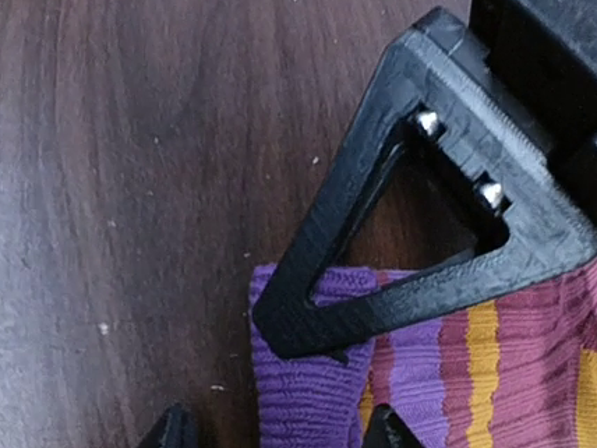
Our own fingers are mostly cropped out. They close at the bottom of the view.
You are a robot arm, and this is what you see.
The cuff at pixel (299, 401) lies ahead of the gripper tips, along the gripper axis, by 13 mm.
